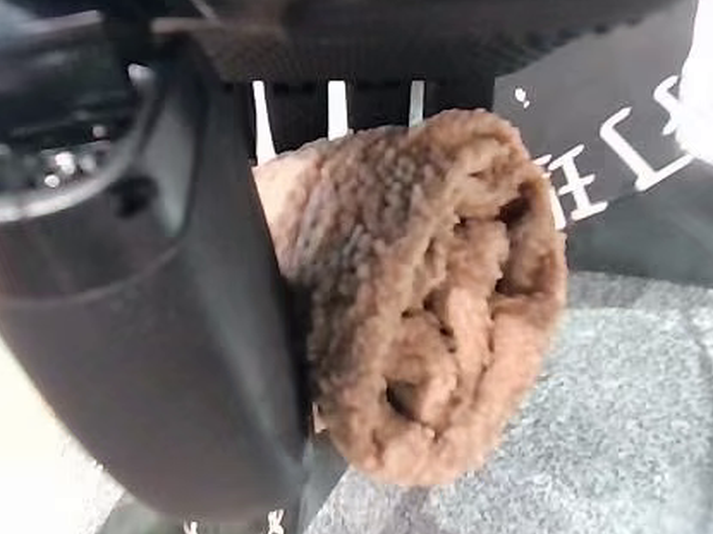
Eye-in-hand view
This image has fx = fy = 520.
Camera-to-surface at [339, 411] range? Use centimeters. Reply in plain English. Approximately 7.6 cm.
Taking 6 cm as the threshold, is the surface at [318, 175] beyond it from the camera? Yes
What distance separates the surface at [296, 59] from the camera? Use centimeters. Reply in plain English. It's roughly 6.5 cm from the lens.
Using depth, how far is the surface at [272, 406] from the surface at [438, 88]? Use centimeters. Reply in plain English. Around 5.9 cm.
What's the depth to the surface at [325, 234]? Use centimeters. Reply in plain English. It's 8.2 cm away.
